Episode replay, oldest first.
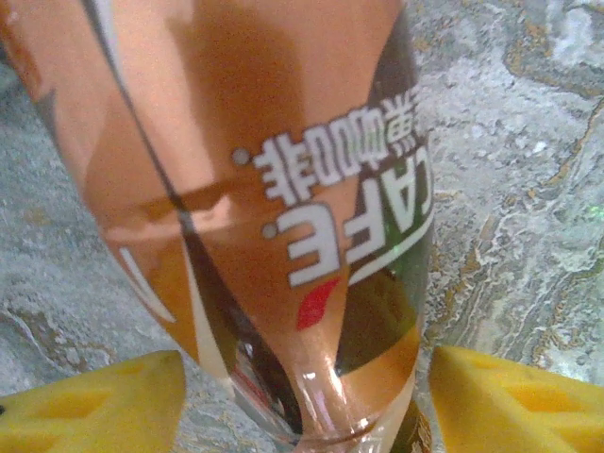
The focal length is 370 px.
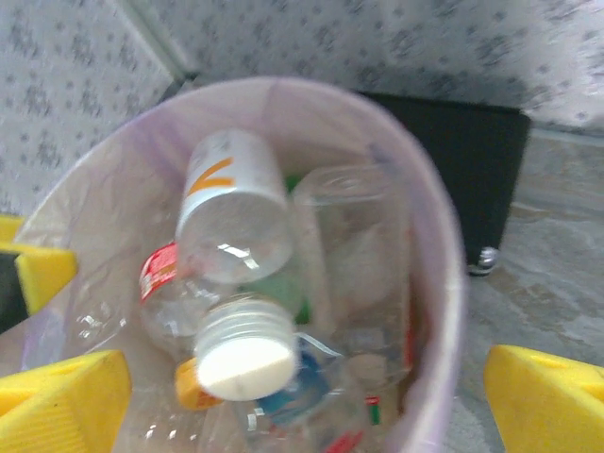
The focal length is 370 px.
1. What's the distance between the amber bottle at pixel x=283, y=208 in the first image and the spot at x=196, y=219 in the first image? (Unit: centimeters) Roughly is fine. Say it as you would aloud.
One centimetre.
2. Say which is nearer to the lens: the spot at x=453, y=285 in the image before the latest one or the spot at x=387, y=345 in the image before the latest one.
The spot at x=387, y=345 in the image before the latest one.
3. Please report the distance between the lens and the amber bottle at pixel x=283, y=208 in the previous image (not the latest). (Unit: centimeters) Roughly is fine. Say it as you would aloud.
Five centimetres.
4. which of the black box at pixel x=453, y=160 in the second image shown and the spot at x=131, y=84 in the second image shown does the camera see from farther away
The spot at x=131, y=84 in the second image shown.
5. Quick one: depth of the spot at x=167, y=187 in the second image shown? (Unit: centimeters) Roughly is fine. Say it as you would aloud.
Twenty-eight centimetres.
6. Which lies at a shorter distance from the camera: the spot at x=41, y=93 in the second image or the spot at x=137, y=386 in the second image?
The spot at x=137, y=386 in the second image.
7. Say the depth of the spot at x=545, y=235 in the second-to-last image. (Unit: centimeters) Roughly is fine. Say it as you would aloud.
Nine centimetres.
